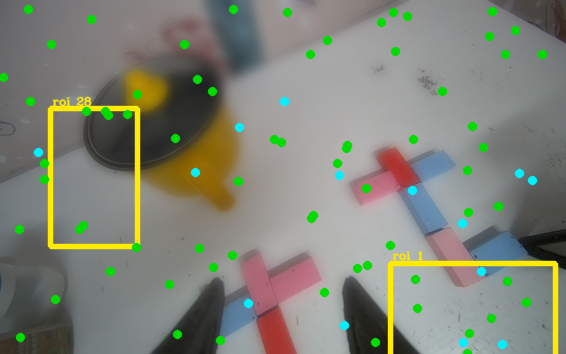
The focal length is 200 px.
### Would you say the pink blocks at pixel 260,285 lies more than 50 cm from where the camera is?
no

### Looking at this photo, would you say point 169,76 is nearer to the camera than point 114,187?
yes

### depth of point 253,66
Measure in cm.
46 cm

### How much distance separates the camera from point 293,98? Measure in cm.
39 cm

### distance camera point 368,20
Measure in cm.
47 cm

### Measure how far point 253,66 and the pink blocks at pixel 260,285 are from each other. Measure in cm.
42 cm

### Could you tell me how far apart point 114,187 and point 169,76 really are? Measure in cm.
22 cm

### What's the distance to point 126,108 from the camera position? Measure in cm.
24 cm

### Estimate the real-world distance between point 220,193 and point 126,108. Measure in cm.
15 cm

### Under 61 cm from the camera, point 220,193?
yes

